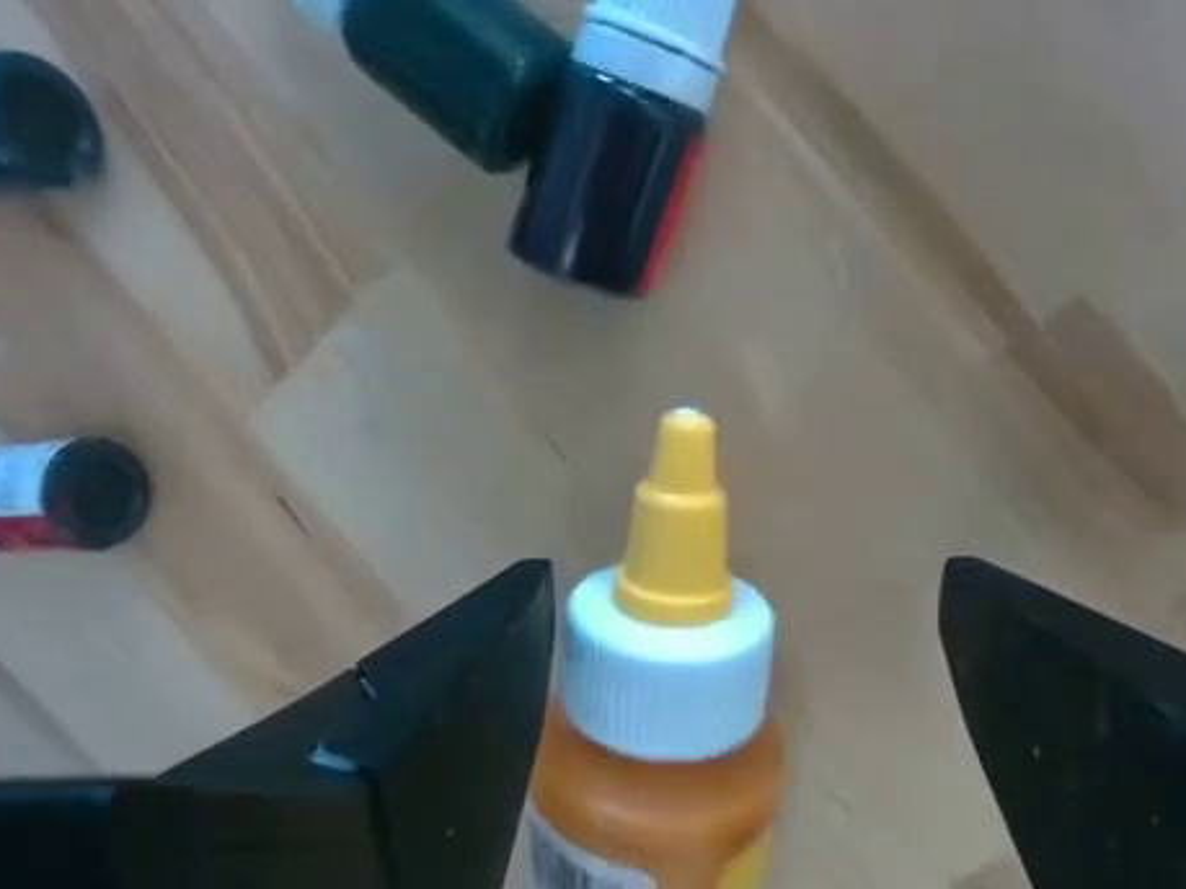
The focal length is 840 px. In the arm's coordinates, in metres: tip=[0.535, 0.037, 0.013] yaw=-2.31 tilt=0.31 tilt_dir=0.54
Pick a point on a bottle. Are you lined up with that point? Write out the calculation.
Bottle: at (657, 763)
Where the gripper would land: (767, 610)
Offset right in the image: about -0.010 m
Offset up in the image: about -0.014 m
Image right, in the arm's axes = (cos(yaw), sin(yaw)) = (cos(-2.31), sin(-2.31)) = (-0.674, -0.739)
Image up, in the arm's axes = (-sin(yaw), cos(yaw)) = (0.739, -0.674)
Move = offset right * image right + offset up * image up = -0.010 * (-0.674, -0.739) + (-0.014) * (0.739, -0.674) = (-0.004, 0.017) m
Goal = tip + move = (0.535, 0.037) + (-0.004, 0.017) = (0.531, 0.054) m
Length of the move = sqrt((-0.004)^2 + 0.017^2) = 0.017 m
Lined up (within 0.02 m)? 0.017 < 0.02, so yes
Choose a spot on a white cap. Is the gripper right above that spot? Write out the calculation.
White cap: at (665, 686)
Where the gripper would land: (767, 610)
Offset right in the image: about -0.009 m
Offset up in the image: about -0.004 m
Image right, in the arm's axes = (cos(yaw), sin(yaw)) = (cos(-2.31), sin(-2.31)) = (-0.674, -0.739)
Image up, in the arm's axes = (-sin(yaw), cos(yaw)) = (0.739, -0.674)
Move = offset right * image right + offset up * image up = -0.009 * (-0.674, -0.739) + (-0.004) * (0.739, -0.674) = (0.003, 0.009) m
Goal = tip + move = (0.535, 0.037) + (0.003, 0.009) = (0.538, 0.046) m
Length of the move = sqrt(0.003^2 + 0.009^2) = 0.009 m
Lined up (within 0.02 m)? 0.009 < 0.02, so yes
